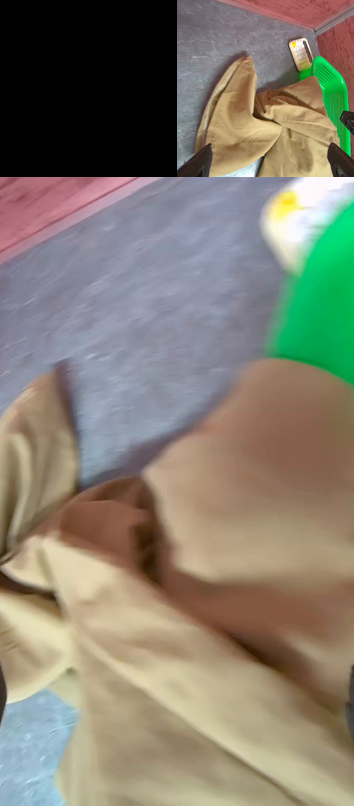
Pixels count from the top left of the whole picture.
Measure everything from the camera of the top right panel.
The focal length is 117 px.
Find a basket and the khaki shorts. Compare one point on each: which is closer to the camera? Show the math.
Basket: pixel (335, 81), depth ≈ 55.0 cm
Khaki shorts: pixel (249, 121), depth ≈ 27.9 cm
Compare the depths: 27.9 < 55.0
Closer: khaki shorts
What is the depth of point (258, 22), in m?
0.422
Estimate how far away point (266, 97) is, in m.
0.346
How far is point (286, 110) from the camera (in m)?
0.314
